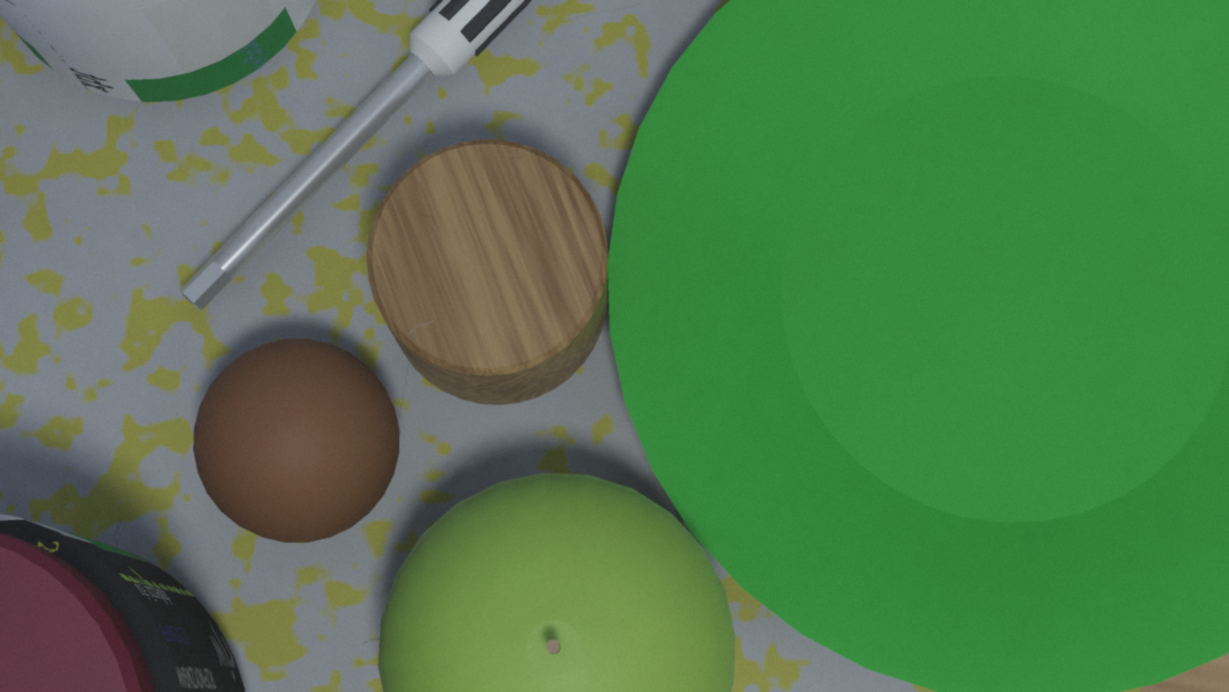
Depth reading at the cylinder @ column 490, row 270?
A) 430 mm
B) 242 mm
A
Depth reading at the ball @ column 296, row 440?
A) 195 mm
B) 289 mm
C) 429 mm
C
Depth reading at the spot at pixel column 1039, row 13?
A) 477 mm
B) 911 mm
A
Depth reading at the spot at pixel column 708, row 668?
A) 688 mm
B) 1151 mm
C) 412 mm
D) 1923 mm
C
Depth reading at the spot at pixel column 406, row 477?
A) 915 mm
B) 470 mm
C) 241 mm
B
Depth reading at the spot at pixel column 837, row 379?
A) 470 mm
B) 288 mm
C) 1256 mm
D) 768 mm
A
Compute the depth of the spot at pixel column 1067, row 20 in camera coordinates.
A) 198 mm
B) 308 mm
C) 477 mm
C
